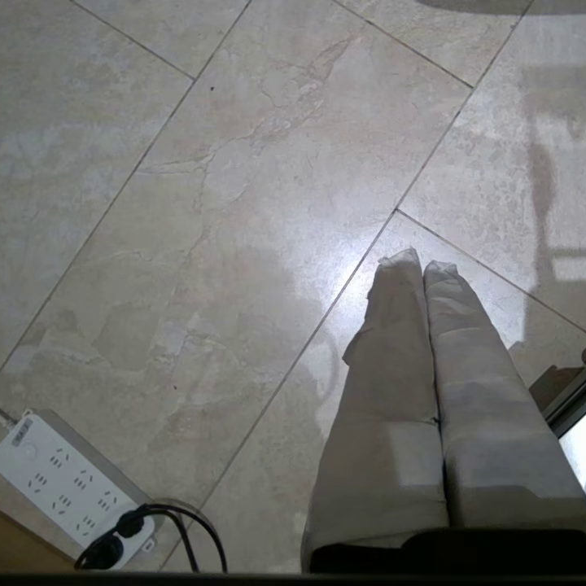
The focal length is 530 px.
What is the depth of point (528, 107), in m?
0.737
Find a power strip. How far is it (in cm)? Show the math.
Position in the image: (45, 458)
Edges: (12, 429), (115, 522)
Apparent span = √((115 − 12)² + (522 − 429)²) = 139 px
Actual span ≈ 18.3 cm
Depth = focal length × actual span ÷ apparent span = 530 × 18.3 ÷ 139 = 69.8 cm
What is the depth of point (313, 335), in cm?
71.7
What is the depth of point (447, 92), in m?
0.738
